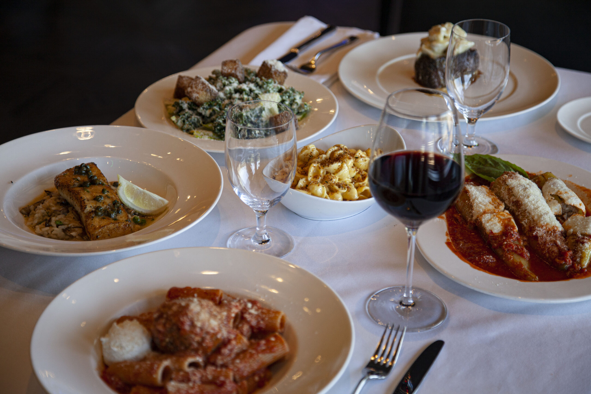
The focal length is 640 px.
the shallow white bowl at (167, 88) end-to-end length (cm): 26
the glass of red wine at (414, 190) end-to-end length (cm): 19
the white dinner plate at (399, 73) end-to-end length (cm): 32
the folded white napkin width (cm): 10
depth reading for the white pasta bowl at (333, 206) (cm): 62
